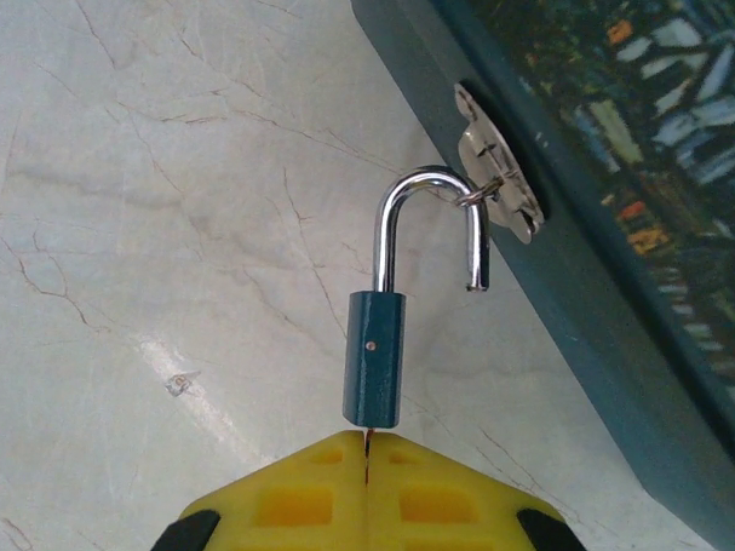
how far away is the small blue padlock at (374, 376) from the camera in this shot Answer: It's about 8.7 centimeters away.
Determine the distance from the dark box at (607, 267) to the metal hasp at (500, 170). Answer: It comes to 2.3 centimeters.
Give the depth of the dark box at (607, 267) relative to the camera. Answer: 5.5 centimeters.
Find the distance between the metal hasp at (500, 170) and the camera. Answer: The metal hasp at (500, 170) sits about 7.1 centimeters away.
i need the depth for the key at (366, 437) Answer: It's roughly 8.7 centimeters from the lens.
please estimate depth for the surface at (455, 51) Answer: Roughly 6.5 centimeters from the viewpoint.
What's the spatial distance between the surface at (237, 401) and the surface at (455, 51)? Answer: Looks like 10.9 centimeters.
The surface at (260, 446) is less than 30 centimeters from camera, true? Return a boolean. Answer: true
